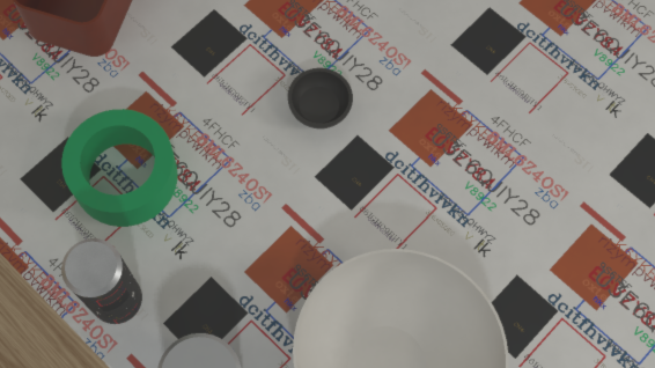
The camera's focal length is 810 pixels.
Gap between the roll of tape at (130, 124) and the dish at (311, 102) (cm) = 13 cm
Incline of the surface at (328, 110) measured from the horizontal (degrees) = 0°
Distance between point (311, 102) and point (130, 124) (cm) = 20 cm
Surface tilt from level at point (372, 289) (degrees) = 46°
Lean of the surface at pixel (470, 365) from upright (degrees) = 42°
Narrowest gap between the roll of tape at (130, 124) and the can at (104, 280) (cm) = 5 cm
